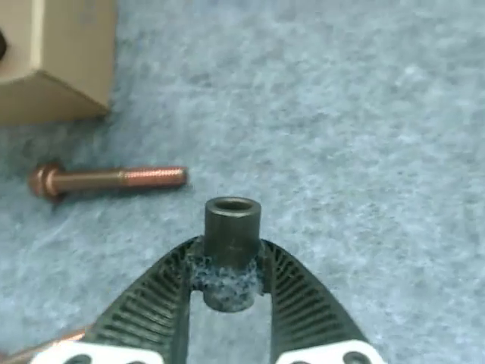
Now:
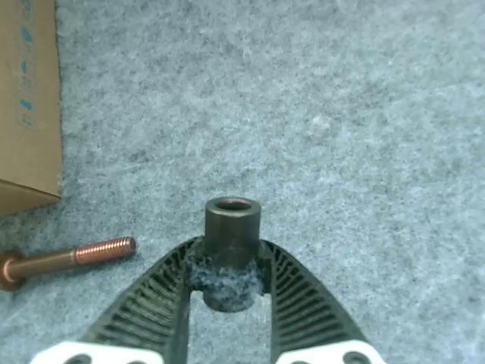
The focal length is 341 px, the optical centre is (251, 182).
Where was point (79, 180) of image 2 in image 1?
[132, 96]
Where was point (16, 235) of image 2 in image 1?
[59, 145]
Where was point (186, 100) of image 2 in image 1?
[262, 22]
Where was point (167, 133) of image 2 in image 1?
[235, 58]
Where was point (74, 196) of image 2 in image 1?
[125, 112]
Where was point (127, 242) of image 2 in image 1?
[179, 172]
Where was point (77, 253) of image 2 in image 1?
[125, 176]
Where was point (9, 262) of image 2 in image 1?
[52, 173]
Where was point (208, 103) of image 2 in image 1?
[286, 30]
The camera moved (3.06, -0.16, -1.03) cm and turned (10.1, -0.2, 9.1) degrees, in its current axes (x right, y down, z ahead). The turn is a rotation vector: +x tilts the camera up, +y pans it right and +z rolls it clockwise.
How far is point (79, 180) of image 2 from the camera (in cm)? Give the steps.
Same point in image 1: (132, 96)
Lens distortion: small
Without the rotation = (132, 96) rotated by (-10.1, 0.2, -9.1) degrees = (129, 177)
Parallax in x = 129 - 79 = 50 px
Pixels from centre = 129 - 251 = -122 px
Depth = (focal length * move right - pixels from centre * move ahead) / parallax = (341 * 3.06 - (-122) * (-1.03)) / 50 = (1043.46 - 125.66) / 50 = 917.8 / 50 = 18.4 cm
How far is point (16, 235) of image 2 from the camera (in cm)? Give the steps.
Same point in image 1: (59, 145)
Lens distortion: small
Without the rotation = (59, 145) rotated by (-10.1, 0.2, -9.1) degrees = (61, 236)
Parallax in x = 61 - 16 = 45 px
Pixels from centre = 61 - 251 = -190 px
Depth = (focal length * move right - pixels from centre * move ahead) / parallax = (341 * 3.06 - (-190) * (-1.03)) / 45 = (1043.46 - 195.7) / 45 = 847.76 / 45 = 18.8 cm
